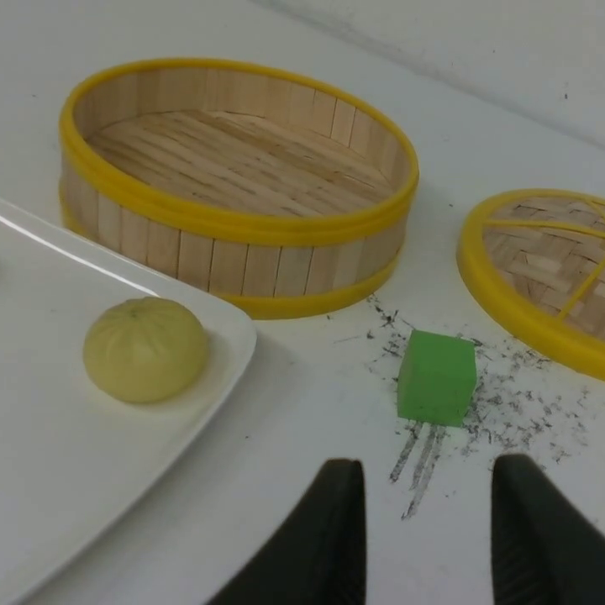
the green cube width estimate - 1.7 inches
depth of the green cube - 15.3 inches
